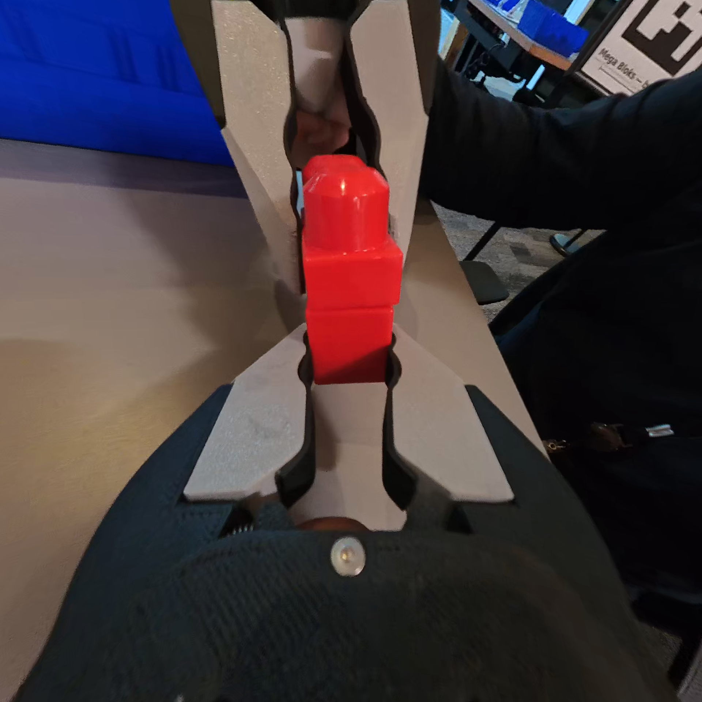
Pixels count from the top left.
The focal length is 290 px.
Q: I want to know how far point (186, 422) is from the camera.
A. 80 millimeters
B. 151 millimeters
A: A. 80 millimeters
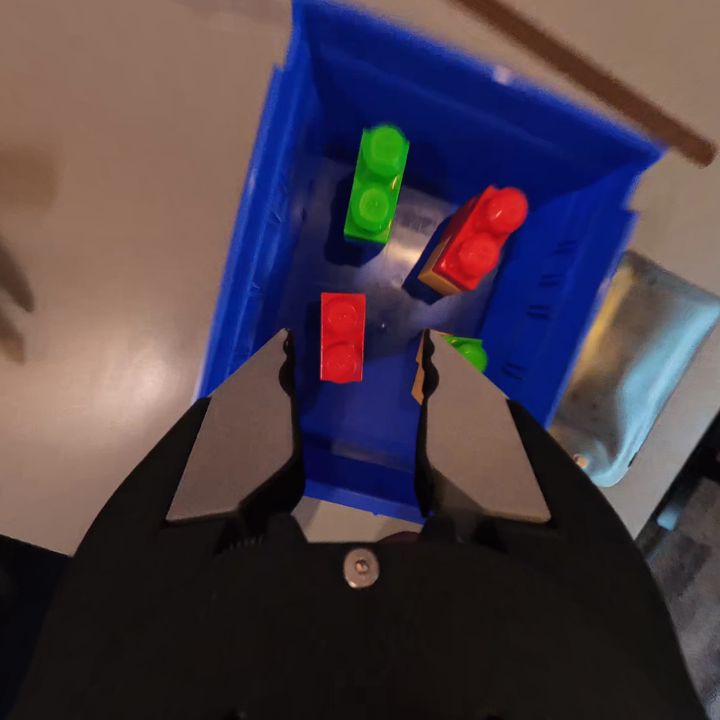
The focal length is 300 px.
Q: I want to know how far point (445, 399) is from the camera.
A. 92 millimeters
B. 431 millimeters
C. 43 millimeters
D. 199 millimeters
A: A. 92 millimeters
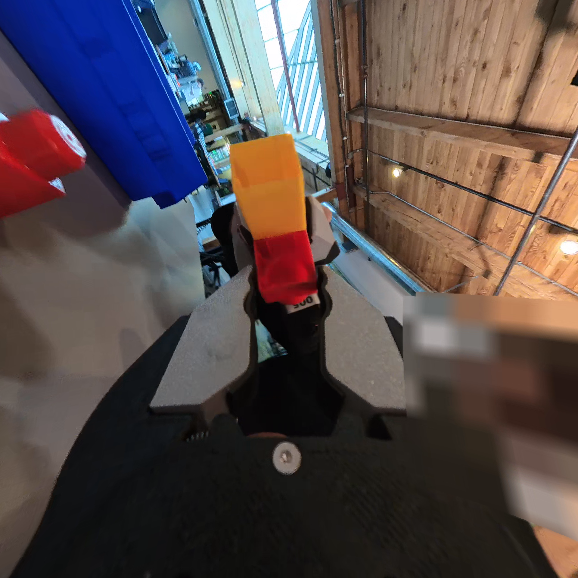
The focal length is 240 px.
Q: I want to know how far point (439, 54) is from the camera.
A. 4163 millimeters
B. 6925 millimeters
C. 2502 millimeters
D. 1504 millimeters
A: C. 2502 millimeters
